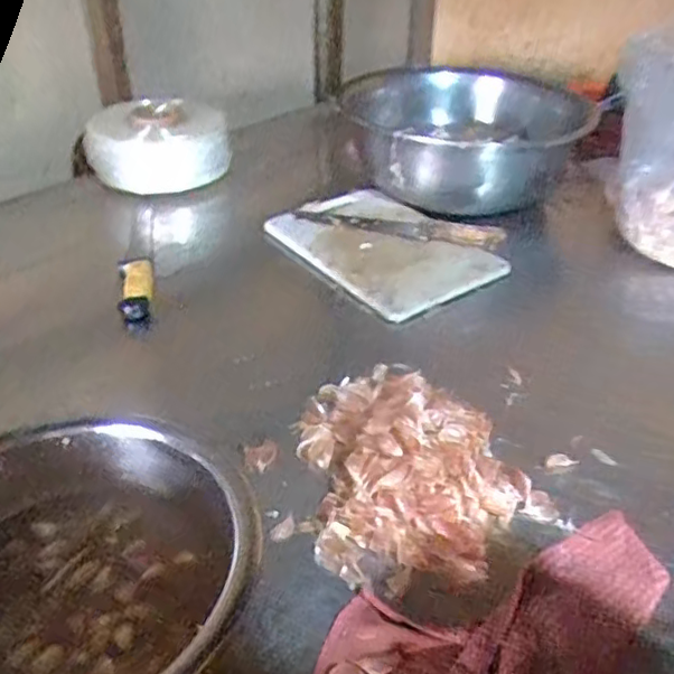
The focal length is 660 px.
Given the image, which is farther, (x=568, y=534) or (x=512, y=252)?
(x=512, y=252)

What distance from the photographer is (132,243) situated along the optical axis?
44.73 inches

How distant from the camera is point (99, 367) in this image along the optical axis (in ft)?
3.816

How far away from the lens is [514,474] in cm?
65.4

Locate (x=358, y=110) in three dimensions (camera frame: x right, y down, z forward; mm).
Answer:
(46, -471, 1396)

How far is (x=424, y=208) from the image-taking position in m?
1.101

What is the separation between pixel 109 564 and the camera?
551mm

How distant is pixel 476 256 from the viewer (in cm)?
97.4

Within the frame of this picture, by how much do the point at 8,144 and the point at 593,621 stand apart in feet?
3.633

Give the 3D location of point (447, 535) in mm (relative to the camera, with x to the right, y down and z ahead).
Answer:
(100, 180, 593)

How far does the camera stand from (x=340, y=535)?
1.971ft

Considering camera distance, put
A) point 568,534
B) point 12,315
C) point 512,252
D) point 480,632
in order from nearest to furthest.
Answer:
point 480,632, point 568,534, point 512,252, point 12,315

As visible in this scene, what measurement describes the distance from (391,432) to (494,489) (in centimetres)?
11.3

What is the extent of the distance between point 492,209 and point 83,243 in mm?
701

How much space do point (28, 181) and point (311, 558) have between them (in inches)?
34.98

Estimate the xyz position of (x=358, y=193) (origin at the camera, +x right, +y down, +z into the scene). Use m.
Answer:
(0.039, -0.249, 1.160)

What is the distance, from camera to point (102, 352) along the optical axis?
117.1 cm

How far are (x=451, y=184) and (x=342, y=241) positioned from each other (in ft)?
0.659

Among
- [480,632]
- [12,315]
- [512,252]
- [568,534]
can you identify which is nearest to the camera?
[480,632]

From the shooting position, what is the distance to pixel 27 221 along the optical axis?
3.649 feet

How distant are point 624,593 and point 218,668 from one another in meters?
0.340

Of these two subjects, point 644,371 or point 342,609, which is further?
point 644,371

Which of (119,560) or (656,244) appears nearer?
(119,560)
